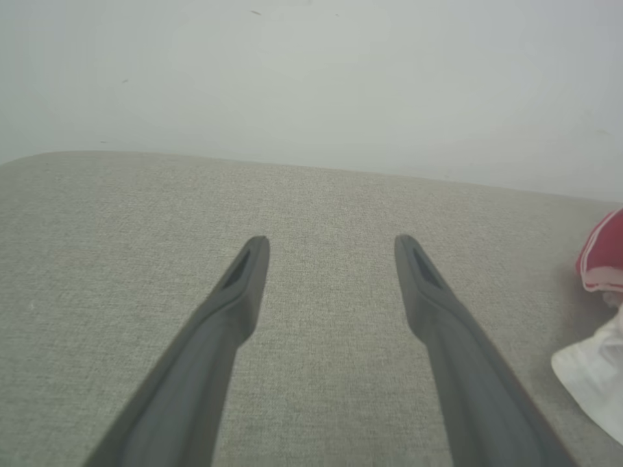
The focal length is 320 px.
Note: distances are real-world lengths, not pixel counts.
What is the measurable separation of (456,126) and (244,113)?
0.37m

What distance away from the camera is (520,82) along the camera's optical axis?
0.49 m

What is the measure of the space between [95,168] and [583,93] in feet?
2.45

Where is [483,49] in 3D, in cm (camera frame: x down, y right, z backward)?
(-29.2, 27.1, -46.1)

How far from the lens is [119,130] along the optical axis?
0.56m

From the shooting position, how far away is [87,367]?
7.18 inches

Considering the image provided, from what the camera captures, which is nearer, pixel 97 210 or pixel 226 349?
pixel 226 349

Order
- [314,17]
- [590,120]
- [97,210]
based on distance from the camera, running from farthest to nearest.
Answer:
[590,120], [314,17], [97,210]

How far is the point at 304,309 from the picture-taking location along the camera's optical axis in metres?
0.22

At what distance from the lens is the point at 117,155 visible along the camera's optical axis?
1.348ft

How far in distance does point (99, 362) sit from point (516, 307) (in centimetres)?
28.0

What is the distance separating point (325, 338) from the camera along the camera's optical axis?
0.665ft

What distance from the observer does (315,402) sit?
6.82 inches

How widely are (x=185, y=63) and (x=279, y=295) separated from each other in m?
0.44

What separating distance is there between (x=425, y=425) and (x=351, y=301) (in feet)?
0.29

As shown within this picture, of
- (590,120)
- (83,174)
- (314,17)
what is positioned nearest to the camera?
(83,174)

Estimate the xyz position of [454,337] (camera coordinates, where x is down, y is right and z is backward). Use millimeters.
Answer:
(23, 31, -67)

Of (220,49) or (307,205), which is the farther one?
(220,49)

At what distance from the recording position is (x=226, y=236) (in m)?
0.28

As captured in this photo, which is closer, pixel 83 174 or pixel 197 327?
pixel 197 327

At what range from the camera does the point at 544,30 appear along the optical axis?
440 millimetres

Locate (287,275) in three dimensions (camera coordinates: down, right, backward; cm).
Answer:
(3.1, -1.8, -24.3)

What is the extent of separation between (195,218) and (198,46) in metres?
0.34
